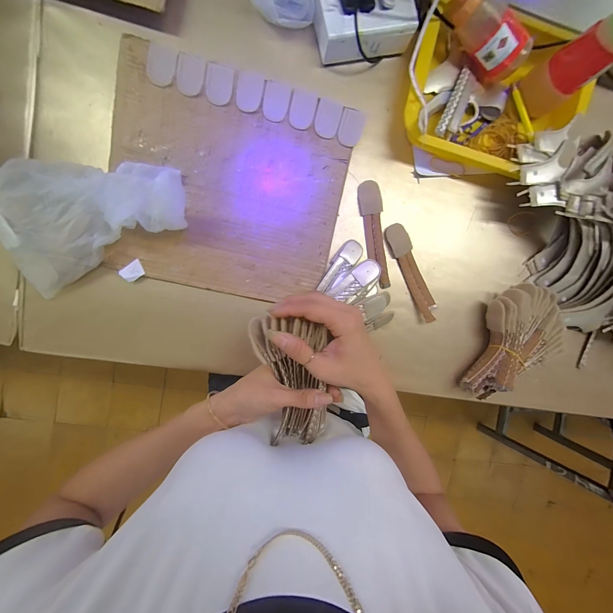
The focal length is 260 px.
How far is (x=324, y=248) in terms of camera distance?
1.239 ft

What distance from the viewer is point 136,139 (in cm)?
33.3

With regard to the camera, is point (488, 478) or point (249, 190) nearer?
point (249, 190)

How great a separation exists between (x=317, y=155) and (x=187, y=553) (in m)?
0.425

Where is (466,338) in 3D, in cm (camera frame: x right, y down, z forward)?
(25.9, 5.1, 41.8)

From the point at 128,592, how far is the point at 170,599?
2.5 cm

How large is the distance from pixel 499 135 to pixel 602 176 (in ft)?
0.469

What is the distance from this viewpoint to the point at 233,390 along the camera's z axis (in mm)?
289

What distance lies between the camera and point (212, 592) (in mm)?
150

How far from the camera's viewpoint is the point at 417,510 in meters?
0.208

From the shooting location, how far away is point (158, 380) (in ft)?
3.486

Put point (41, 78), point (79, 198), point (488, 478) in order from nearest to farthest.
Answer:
point (79, 198), point (41, 78), point (488, 478)

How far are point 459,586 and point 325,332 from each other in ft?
0.659

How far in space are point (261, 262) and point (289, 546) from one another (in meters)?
0.302

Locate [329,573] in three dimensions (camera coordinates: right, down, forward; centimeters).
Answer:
(1.5, 16.8, 16.3)

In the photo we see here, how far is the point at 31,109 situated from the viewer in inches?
12.91

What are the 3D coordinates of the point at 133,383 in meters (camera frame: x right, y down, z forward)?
(-0.696, 0.309, 1.046)

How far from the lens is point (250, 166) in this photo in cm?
35.4

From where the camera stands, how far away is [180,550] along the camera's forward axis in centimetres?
16.3

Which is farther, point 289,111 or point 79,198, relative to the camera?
point 289,111

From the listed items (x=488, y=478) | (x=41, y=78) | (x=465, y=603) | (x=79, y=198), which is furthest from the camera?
(x=488, y=478)

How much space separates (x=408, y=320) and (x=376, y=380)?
16.3cm
